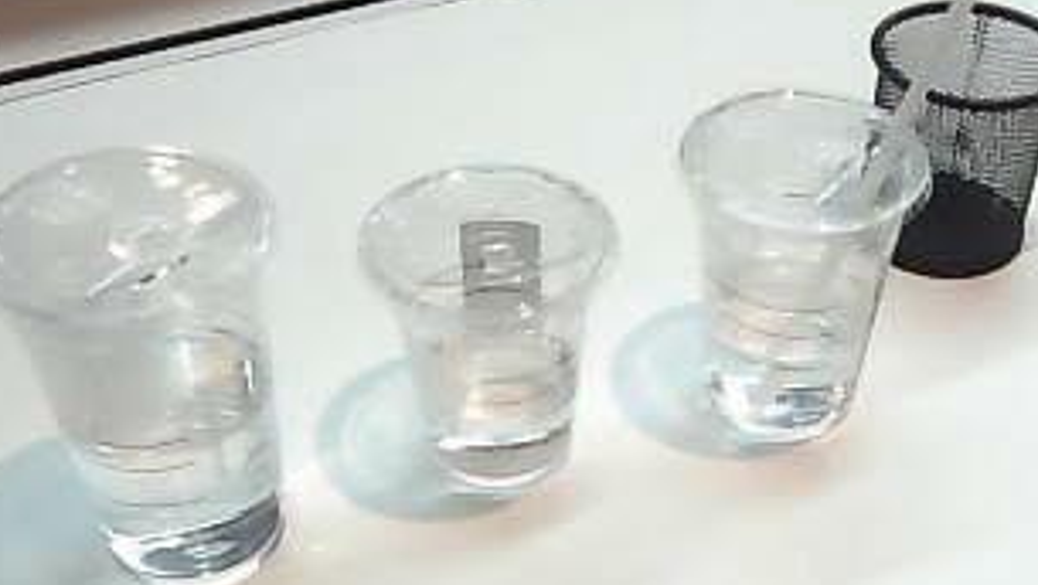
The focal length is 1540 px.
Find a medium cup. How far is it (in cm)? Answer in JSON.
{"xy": [488, 260], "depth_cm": 57.7}
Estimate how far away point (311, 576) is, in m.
0.592
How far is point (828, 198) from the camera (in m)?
0.600
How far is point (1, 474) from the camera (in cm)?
62.7
